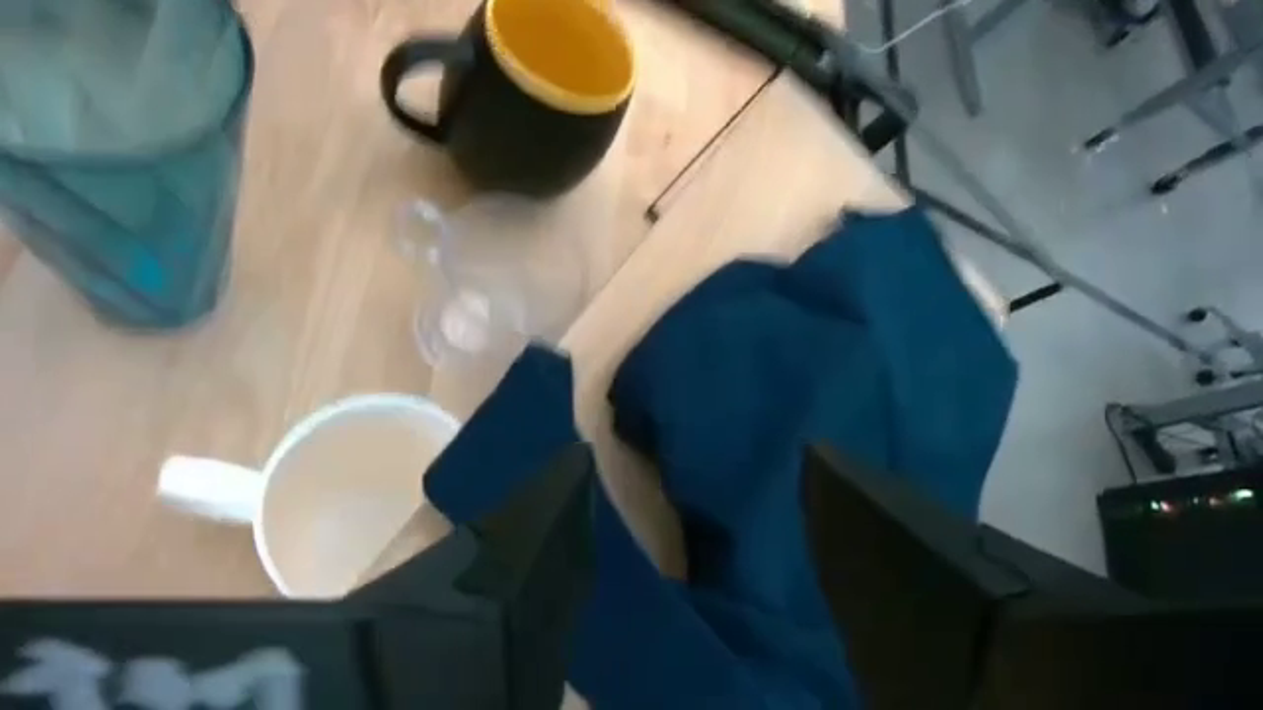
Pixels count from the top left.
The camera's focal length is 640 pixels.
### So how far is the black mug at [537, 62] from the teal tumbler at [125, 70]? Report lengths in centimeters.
18.5 centimeters

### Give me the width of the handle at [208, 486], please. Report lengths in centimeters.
2.0 centimeters

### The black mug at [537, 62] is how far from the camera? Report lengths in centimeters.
32.5 centimeters

